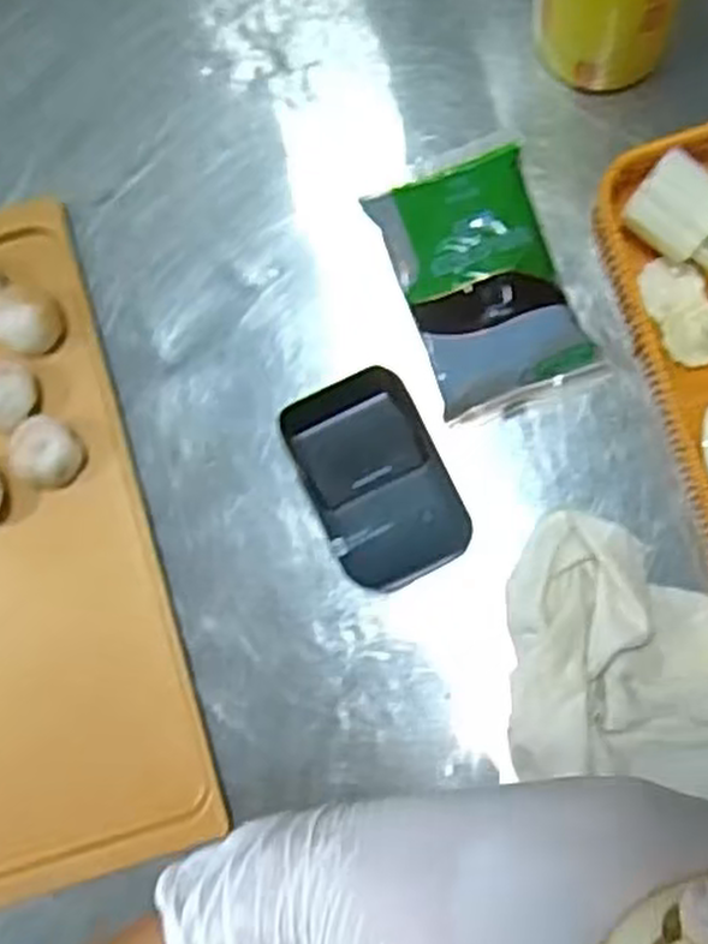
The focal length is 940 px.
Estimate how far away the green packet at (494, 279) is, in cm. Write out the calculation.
Edge pixels: (431, 167), (522, 400)
Physical size ≈ 16.3 cm
Size in the image = √((522 - 431)² + (400 - 167)²) = 250 px
Distance from the camera = focal length × physical size / size in the image = 940 × 16.3 / 250 = 61.3 cm
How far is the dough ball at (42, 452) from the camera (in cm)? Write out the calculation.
Edge pixels: (7, 452), (86, 452)
Physical size ≈ 5.0 cm
Size in the image = 86 - 7 = 79 px
Distance from the camera = focal length × physical size / size in the image = 940 × 5.0 / 79 = 59.5 cm
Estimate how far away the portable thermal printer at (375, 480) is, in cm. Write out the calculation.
Edge pixels: (327, 386), (422, 576)
Physical size ≈ 13.5 cm
Size in the image = √((422 - 327)² + (576 - 386)²) = 212 px
Distance from the camera = focal length × physical size / size in the image = 940 × 13.5 / 212 = 59.9 cm
